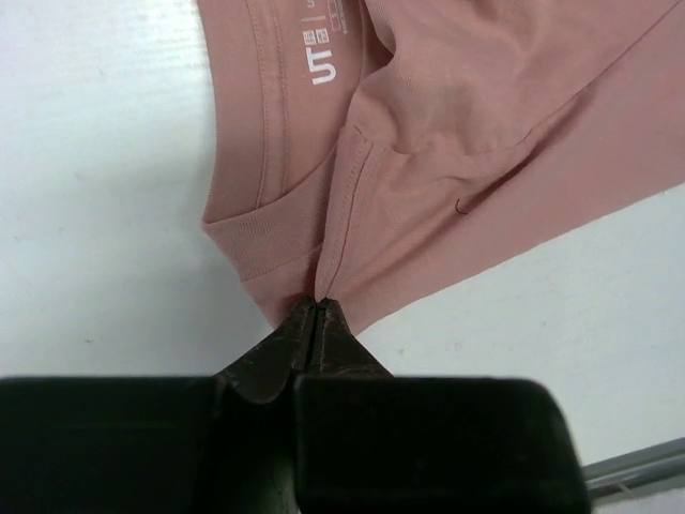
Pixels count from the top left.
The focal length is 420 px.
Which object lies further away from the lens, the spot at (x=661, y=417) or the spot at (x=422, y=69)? The spot at (x=661, y=417)
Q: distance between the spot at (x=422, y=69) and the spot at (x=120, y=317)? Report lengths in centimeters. 17.4 cm
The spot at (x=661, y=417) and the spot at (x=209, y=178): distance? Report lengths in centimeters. 34.6 cm
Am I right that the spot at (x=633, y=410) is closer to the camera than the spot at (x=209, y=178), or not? No
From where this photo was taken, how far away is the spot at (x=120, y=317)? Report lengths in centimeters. 20.1 cm
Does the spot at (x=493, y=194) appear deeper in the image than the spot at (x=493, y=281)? No
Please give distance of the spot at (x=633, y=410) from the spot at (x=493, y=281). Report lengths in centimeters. 16.4 cm
